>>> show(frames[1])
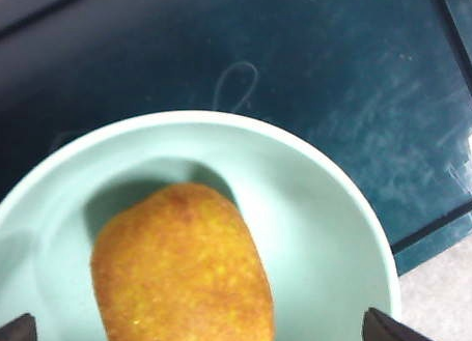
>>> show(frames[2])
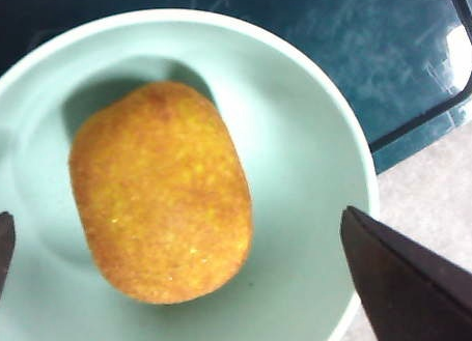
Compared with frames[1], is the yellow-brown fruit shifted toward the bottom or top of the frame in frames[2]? top
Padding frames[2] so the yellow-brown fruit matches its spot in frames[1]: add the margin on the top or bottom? top
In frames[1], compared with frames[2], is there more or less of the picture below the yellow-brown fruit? less
